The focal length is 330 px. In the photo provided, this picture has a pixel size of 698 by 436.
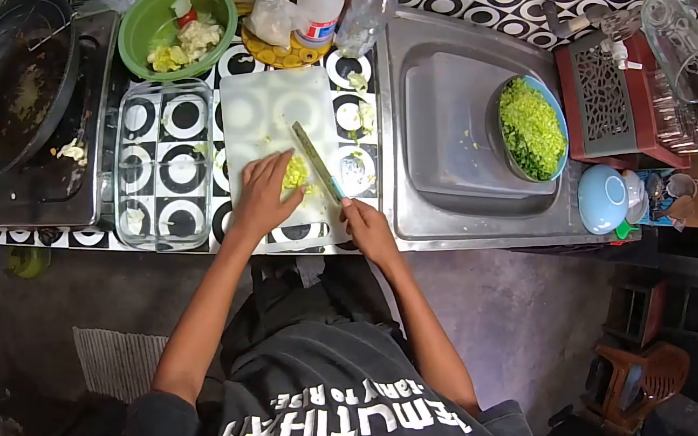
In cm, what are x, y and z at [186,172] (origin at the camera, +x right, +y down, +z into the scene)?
(-27.6, -8.0, 51.8)

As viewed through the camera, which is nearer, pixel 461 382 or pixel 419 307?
pixel 461 382

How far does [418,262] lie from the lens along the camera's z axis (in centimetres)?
151.5

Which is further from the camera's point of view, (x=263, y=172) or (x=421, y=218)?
(x=421, y=218)

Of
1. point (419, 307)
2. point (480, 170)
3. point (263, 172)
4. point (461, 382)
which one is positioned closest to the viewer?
point (461, 382)

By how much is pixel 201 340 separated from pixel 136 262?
44.15 inches

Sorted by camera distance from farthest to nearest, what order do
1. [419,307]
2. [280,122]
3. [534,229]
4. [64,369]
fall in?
[64,369] → [534,229] → [280,122] → [419,307]

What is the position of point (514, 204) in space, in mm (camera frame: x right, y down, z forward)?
(380, -31, 692)

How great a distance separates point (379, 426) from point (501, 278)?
164.6 cm

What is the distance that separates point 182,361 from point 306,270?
101.3cm

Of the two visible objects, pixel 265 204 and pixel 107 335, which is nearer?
pixel 265 204

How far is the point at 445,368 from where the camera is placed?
40.7 cm

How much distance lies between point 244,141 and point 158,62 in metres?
0.206

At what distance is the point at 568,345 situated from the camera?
6.337 feet

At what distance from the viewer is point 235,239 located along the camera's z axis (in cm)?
46.4

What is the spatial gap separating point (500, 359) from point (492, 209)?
4.735ft

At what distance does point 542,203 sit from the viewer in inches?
28.39

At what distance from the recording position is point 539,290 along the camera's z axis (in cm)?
174.9

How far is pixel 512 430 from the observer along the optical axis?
0.269 metres

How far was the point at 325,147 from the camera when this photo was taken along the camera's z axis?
0.583 metres

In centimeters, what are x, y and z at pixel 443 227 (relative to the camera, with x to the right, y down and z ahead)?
(18.9, 1.8, 63.9)

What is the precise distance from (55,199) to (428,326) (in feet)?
1.985

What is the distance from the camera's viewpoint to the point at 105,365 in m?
1.152
